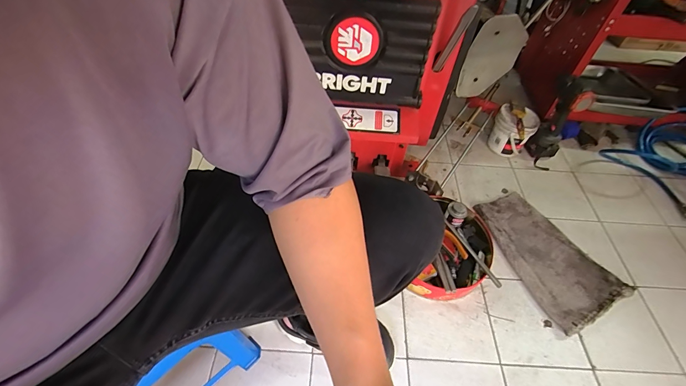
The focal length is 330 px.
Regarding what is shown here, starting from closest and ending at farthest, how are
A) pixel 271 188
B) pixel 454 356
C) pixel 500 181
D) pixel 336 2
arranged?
pixel 271 188, pixel 336 2, pixel 454 356, pixel 500 181

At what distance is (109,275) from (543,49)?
1.425 m

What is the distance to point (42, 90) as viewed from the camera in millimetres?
143

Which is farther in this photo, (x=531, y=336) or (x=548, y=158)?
(x=548, y=158)

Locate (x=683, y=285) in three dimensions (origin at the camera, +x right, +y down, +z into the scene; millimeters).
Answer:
(866, 236, 846)

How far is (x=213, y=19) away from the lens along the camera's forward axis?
0.567 feet

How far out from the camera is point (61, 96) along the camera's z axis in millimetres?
148

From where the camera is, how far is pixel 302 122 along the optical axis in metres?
0.260

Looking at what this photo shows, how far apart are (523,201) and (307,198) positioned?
2.941 feet

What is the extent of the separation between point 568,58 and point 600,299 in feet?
2.483

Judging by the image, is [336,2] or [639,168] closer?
[336,2]

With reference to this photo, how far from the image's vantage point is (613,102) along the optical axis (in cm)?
111.6

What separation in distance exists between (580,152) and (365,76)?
880 mm

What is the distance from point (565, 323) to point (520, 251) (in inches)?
7.45

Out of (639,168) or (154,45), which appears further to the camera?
(639,168)

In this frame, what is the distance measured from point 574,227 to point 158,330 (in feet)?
3.437

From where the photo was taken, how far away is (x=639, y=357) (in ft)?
2.393

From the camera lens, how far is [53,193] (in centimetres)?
16.8

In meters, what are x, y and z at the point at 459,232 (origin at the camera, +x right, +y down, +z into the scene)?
(0.300, 0.102, 0.855)

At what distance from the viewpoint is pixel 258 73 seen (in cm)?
21.8

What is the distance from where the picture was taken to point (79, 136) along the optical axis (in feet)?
0.538

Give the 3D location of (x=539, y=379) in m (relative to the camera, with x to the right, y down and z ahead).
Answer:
(0.407, 0.386, 0.689)

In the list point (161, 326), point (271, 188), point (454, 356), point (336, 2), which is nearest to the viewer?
point (271, 188)
